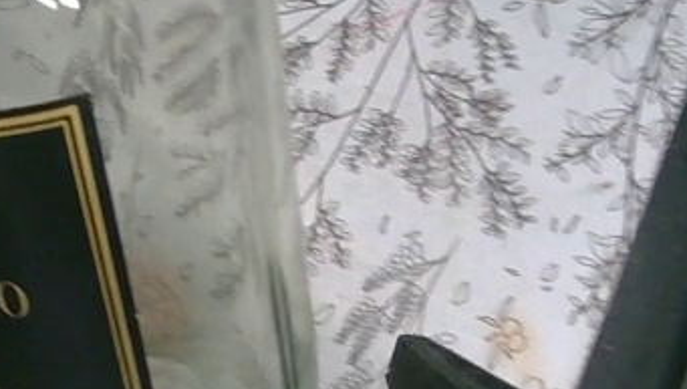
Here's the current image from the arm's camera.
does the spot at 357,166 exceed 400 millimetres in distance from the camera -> no
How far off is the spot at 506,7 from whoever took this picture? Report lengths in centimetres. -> 25.2 centimetres
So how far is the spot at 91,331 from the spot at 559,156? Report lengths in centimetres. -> 15.1 centimetres
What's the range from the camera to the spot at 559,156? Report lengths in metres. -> 0.249 metres
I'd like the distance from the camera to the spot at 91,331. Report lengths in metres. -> 0.139 metres
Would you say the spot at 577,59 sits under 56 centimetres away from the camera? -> yes
